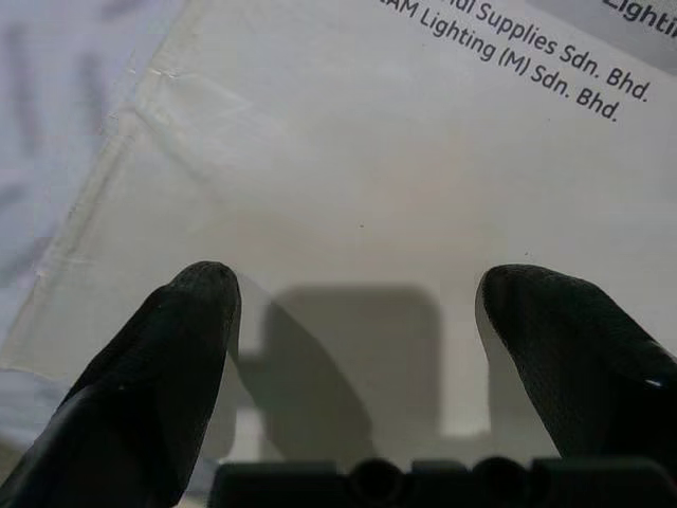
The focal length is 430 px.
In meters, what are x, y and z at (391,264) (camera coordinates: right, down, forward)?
(0.014, 0.003, 0.112)

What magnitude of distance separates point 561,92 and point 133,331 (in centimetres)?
11.8

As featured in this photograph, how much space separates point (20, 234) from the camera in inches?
4.44

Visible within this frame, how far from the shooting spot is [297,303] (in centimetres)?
11.2

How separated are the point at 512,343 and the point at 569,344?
22 millimetres

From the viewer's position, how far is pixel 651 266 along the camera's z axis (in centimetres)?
11.2

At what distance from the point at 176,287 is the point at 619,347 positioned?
0.077 meters

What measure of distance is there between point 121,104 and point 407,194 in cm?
8.2

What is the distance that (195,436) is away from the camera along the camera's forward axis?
77 mm

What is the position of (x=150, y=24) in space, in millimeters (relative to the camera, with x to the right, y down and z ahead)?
(-53, -64, 120)

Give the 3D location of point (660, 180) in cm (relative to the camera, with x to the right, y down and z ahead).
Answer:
(8.5, -1.9, 11.3)

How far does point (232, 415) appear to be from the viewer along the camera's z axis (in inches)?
4.33

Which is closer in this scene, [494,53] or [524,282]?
[524,282]

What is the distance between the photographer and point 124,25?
121mm

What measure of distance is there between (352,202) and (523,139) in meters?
0.049

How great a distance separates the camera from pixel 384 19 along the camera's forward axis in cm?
11.7

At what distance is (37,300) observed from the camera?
109 millimetres

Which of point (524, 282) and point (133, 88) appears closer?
point (524, 282)

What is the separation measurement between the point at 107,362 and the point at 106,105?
8.4 cm

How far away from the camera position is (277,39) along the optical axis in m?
0.118

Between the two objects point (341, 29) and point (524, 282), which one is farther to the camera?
point (341, 29)
